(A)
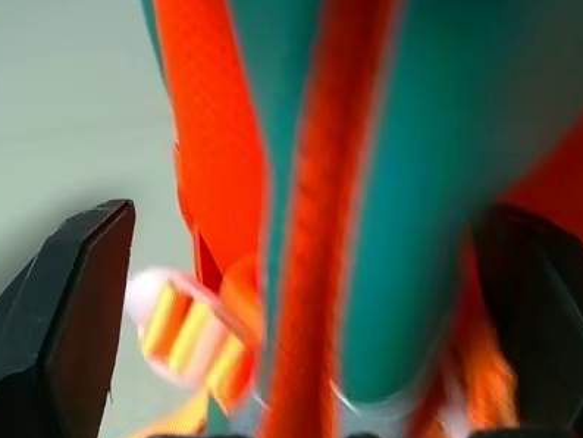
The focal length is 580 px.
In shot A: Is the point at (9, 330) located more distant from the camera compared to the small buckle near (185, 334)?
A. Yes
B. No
B.

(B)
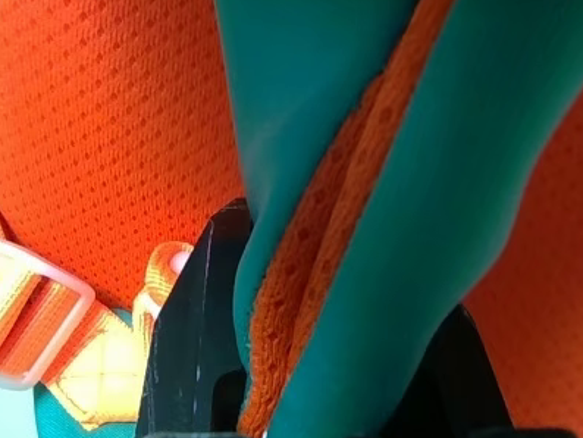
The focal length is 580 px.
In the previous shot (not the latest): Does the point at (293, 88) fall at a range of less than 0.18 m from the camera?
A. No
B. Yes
B.

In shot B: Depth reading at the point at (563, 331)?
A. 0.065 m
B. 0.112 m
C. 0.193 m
B.

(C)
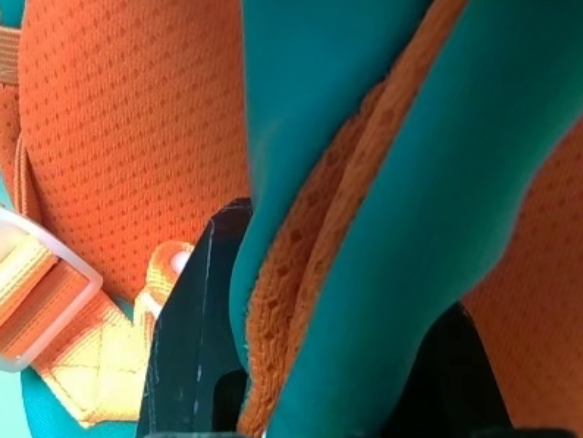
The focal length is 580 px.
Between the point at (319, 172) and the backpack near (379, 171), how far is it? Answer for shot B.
0.008 m

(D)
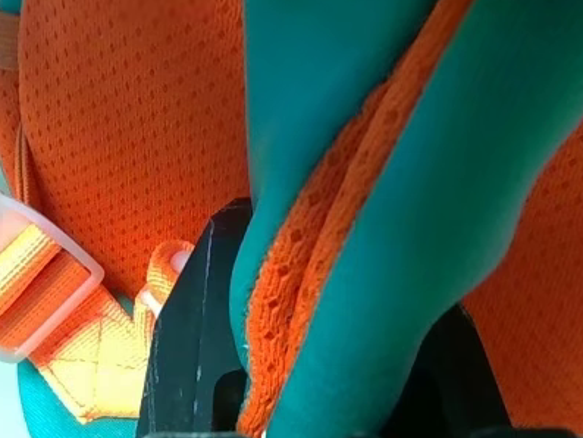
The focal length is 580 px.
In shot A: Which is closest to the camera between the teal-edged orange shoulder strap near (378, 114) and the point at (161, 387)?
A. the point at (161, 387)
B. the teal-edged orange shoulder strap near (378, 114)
B.

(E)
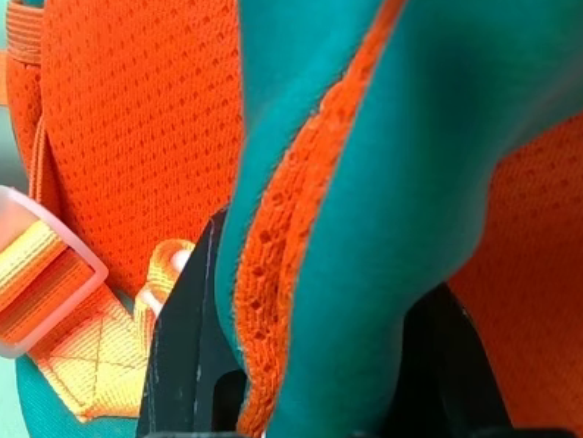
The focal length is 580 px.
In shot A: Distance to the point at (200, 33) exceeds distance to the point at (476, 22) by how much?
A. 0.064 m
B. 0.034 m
A.

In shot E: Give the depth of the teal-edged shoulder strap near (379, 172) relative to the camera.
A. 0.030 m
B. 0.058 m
B.

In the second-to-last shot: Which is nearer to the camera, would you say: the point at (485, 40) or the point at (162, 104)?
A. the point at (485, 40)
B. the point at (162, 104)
A.

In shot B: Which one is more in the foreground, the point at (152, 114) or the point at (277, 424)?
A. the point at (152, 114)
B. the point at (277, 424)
B.

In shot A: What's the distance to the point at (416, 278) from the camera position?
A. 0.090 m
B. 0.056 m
A.

